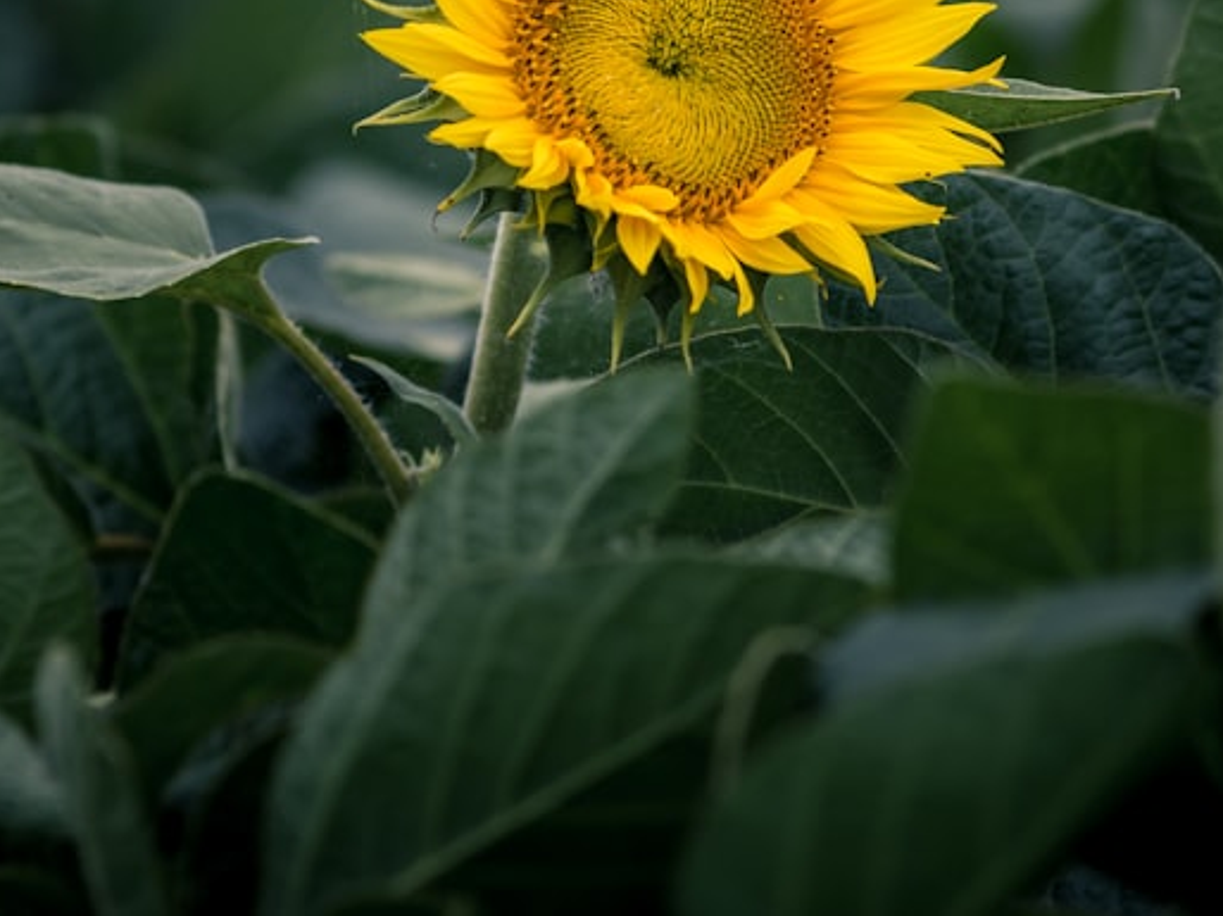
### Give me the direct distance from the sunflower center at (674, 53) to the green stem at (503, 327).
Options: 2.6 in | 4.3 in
2.6 in

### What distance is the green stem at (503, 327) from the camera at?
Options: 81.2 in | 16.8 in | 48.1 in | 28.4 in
28.4 in

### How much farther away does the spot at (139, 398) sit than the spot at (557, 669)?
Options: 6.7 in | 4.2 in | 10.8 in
6.7 in

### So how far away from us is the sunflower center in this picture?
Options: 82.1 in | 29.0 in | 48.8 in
29.0 in

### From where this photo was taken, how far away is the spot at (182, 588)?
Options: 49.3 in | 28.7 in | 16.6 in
28.7 in

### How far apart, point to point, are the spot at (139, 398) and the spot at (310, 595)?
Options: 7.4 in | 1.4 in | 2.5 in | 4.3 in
4.3 in

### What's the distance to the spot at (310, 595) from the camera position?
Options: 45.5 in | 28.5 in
28.5 in

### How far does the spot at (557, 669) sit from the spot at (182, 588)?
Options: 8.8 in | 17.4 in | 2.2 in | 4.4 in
4.4 in

